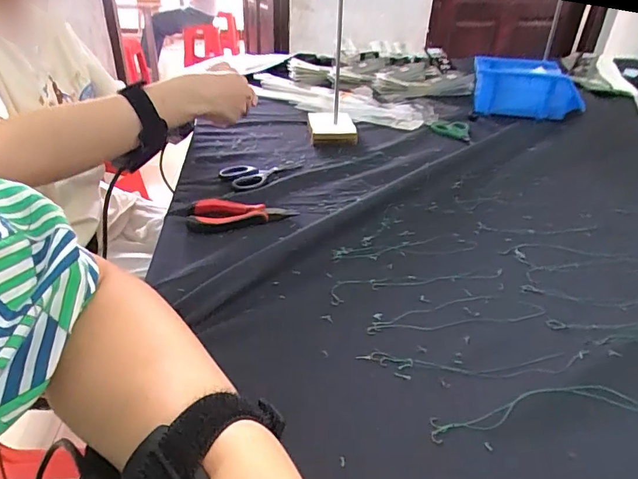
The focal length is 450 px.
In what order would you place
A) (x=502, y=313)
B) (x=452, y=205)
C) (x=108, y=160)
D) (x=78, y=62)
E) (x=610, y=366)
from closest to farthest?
(x=610, y=366)
(x=502, y=313)
(x=108, y=160)
(x=452, y=205)
(x=78, y=62)

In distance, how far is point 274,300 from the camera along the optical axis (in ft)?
1.240

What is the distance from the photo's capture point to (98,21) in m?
2.412

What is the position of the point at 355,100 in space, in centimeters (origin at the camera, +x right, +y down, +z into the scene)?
(6.6, -25.4, 83.5)

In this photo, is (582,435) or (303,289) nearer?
(582,435)

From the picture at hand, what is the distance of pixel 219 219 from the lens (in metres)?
0.461

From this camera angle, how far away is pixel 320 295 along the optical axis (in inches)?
15.45

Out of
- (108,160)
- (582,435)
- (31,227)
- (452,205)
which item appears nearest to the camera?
(31,227)

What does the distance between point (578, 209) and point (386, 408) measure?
37.1 cm

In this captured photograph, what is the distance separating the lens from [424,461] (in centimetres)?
27.1

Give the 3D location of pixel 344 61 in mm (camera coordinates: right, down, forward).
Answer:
(59, -418, 1070)

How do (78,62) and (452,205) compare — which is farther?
(78,62)

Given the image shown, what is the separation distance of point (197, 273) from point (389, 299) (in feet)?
0.553

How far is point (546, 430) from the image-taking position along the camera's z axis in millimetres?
288

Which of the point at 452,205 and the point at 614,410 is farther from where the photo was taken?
the point at 452,205

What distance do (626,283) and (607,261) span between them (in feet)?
0.116

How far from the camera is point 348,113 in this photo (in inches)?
30.16

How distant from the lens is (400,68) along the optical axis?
97.8 cm

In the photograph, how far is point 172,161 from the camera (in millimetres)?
1144

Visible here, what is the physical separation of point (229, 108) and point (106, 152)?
14.8cm

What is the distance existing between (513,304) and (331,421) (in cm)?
19.8

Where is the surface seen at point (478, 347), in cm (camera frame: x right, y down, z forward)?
(12.0, 8.2, 34.8)

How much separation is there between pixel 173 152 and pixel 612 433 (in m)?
1.044
